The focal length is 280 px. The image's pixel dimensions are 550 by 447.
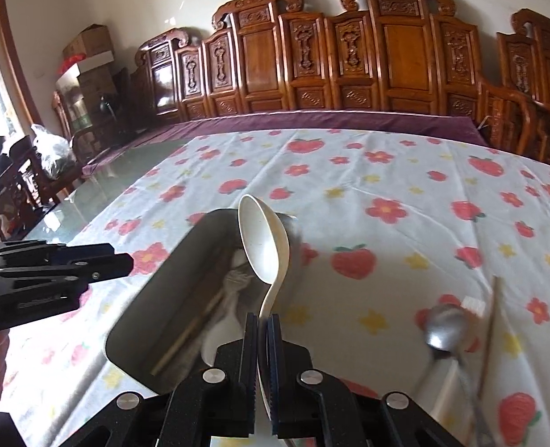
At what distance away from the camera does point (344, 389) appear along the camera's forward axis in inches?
2.70

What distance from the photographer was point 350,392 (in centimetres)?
6.7

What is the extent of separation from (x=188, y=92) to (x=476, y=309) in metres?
1.73

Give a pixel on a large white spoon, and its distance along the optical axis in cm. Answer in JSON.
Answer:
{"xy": [264, 239], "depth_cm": 17.0}

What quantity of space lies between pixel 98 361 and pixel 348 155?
0.52 meters

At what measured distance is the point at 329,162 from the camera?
0.49m

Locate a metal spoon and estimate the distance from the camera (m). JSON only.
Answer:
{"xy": [447, 329], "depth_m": 0.188}

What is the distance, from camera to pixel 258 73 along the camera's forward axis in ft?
4.18

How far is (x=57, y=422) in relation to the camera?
16.6cm

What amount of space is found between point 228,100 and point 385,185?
1.26 meters

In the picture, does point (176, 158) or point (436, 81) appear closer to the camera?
point (176, 158)

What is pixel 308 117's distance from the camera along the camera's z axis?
1120 mm

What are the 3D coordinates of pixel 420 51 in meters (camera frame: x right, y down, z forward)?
(0.628, -0.760, 0.893)

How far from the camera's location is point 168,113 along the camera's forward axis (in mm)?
1621

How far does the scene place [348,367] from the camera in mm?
198

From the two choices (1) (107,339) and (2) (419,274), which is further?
(2) (419,274)

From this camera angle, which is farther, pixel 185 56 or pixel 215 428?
pixel 185 56

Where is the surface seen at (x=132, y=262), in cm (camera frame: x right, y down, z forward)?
(-11.3, 2.9, 19.6)

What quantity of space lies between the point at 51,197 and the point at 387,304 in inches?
70.02
